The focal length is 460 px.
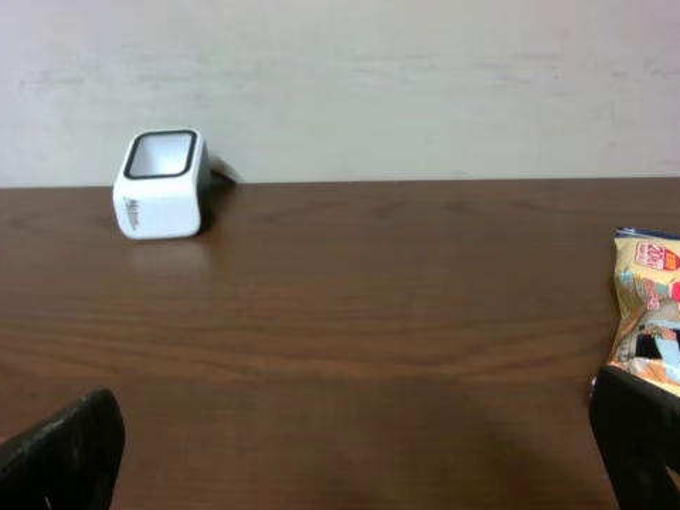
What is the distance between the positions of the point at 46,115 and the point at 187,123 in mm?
184

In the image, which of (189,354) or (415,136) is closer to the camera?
(189,354)

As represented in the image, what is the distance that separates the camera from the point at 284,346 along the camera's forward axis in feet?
1.158

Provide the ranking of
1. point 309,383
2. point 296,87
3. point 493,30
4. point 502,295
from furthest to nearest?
1. point 296,87
2. point 493,30
3. point 502,295
4. point 309,383

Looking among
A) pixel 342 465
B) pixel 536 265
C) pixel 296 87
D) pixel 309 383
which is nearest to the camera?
pixel 342 465

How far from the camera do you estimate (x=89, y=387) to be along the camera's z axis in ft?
1.064

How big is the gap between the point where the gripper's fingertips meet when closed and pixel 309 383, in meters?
0.232

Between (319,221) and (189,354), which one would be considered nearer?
(189,354)

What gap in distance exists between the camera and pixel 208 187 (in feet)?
1.849

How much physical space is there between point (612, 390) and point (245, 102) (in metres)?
0.546

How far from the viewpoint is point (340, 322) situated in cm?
37.3

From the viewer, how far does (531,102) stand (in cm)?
54.0

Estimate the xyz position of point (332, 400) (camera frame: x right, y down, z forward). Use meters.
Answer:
(-0.005, 0.097, 0.307)

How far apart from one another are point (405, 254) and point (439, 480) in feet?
0.784

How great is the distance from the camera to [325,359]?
33.9 centimetres

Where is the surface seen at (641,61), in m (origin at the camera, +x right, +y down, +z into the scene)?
(0.339, -0.217, 0.507)

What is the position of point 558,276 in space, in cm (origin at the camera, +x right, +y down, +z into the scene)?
(19.9, 2.0, 41.4)

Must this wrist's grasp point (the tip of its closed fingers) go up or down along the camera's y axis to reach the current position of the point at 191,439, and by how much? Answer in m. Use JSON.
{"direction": "down", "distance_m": 0.080}

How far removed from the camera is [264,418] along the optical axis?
0.974ft

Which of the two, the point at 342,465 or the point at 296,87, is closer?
the point at 342,465

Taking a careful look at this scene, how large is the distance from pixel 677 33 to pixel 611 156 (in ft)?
0.475

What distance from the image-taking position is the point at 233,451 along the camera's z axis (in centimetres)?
27.7

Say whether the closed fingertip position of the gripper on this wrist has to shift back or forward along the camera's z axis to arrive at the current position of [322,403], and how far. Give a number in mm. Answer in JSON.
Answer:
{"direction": "forward", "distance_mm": 210}

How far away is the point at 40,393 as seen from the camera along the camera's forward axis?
0.321 metres

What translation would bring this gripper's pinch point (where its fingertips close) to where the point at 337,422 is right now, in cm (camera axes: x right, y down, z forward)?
(-0.2, 7.2, 19.6)

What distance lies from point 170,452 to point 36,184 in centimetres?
53.2

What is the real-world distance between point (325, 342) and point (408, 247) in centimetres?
15.8
